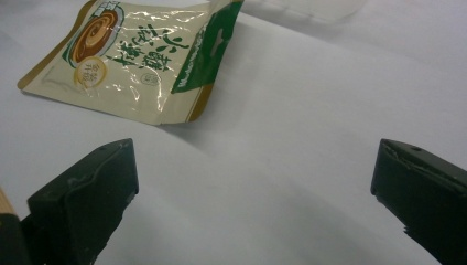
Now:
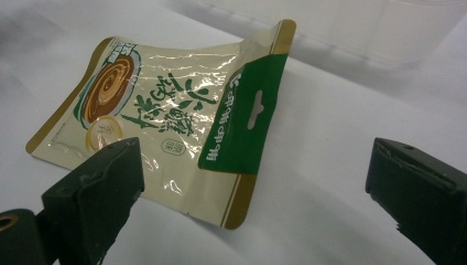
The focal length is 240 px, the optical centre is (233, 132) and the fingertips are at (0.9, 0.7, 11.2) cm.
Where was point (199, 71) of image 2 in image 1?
[175, 23]
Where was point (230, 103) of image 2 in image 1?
[199, 44]
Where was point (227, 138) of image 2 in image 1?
[195, 69]
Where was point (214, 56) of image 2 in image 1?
[186, 12]
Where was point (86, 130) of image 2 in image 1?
[74, 69]
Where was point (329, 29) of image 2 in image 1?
out of view
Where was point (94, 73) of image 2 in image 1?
[81, 26]
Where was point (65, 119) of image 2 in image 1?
[54, 63]
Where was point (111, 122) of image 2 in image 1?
[97, 61]
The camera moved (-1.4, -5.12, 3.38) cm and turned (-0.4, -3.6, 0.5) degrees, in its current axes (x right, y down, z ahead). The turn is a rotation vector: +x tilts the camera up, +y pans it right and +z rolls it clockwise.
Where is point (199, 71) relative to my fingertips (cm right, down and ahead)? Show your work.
Match in image 1: (175, 23)
Lens distortion: small
Corrected for the turn = (175, 23) rotated by (0.4, 3.6, -0.5) degrees = (190, 23)
Disparity in y = 23 - 71 = -48 px
Pixels from centre = 23 - 132 = -109 px
Depth = (focal length * move down - pixels from centre * move ahead) / disparity = (240 * (-5.12) - (-109) * 3.38) / (-48) = (-1228.8 - (-368.42)) / (-48) = -860.38 / (-48) = 17.9 cm
Right of the camera = (x - centre x) * depth / focal length = (199 - 233) * 17.9 / 240 = -2.5 cm
Down from the camera = (y - centre y) * depth / focal length = (71 - 132) * 17.9 / 240 = -4.5 cm
Offset = (right, down, depth) - fingertips = (-2.5, -4.5, 17.9) - (0.9, 0.7, 11.2) = (-3.4, -5.2, 6.7) cm
If I closed now, would that point be between the fingertips? no
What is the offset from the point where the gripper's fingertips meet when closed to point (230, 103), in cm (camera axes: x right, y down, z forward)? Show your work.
Match in image 1: (199, 44)
Lens distortion: small
Corrected for the turn = (199, 44) rotated by (0.4, 3.6, -0.5) degrees = (213, 43)
Disparity in y = 43 - 103 = -60 px
Pixels from centre = 43 - 132 = -89 px
Depth = (focal length * move down - pixels from centre * move ahead) / disparity = (240 * (-5.12) - (-89) * 3.38) / (-60) = (-1228.8 - (-300.82)) / (-60) = -927.98 / (-60) = 15.5 cm
Right of the camera = (x - centre x) * depth / focal length = (230 - 233) * 15.5 / 240 = -0.2 cm
Down from the camera = (y - centre y) * depth / focal length = (103 - 132) * 15.5 / 240 = -1.9 cm
Offset = (right, down, depth) - fingertips = (-0.2, -1.9, 15.5) - (0.9, 0.7, 11.2) = (-1.1, -2.6, 4.3) cm
If I closed now, would that point be between the fingertips? no
